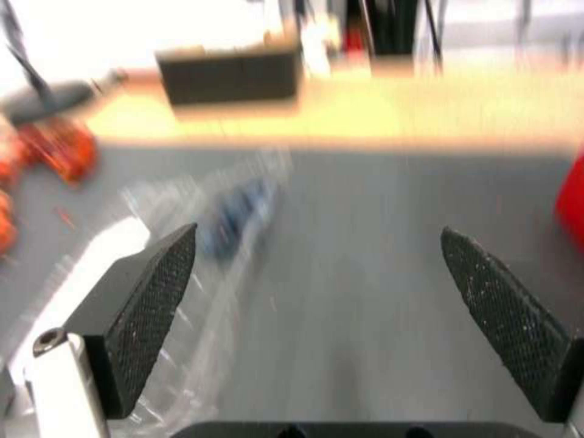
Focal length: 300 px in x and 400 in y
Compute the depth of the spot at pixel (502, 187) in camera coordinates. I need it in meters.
0.305 meters
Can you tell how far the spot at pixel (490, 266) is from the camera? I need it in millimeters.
90 millimeters
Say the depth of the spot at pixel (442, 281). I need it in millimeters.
237 millimeters
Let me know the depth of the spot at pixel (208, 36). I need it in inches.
19.3 inches
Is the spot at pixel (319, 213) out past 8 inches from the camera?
Yes
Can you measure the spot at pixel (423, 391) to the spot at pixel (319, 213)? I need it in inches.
6.2 inches
